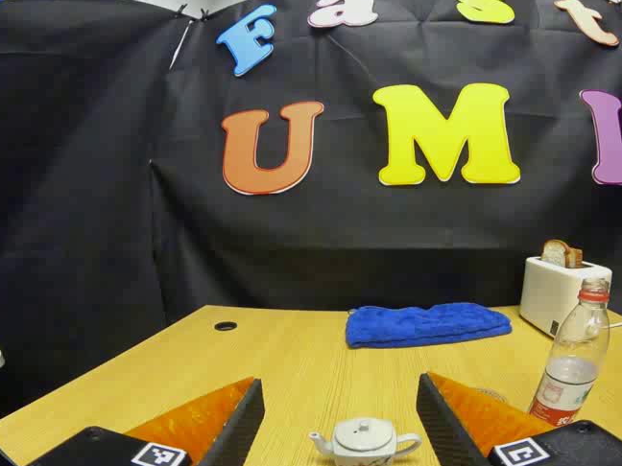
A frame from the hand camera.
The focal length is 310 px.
point (585, 225) distance from viewpoint (inches): 20
Euclidean distance point (276, 237) to the wooden tabletop located at (307, 365) (inches): 15
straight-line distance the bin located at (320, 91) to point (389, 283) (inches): not in frame
